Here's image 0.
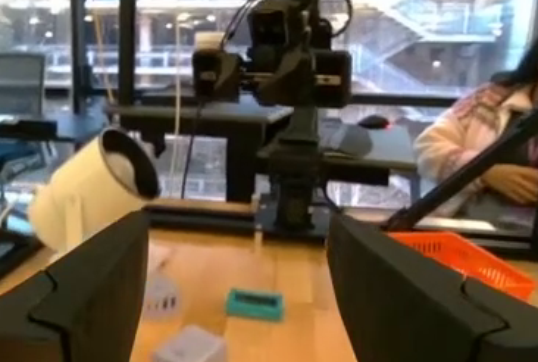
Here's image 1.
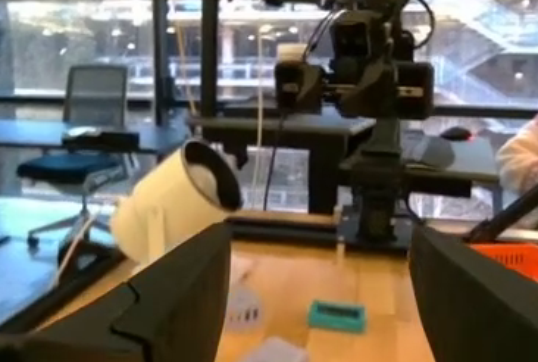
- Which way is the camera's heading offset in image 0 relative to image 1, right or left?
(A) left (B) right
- B
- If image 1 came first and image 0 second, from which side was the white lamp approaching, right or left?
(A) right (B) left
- A
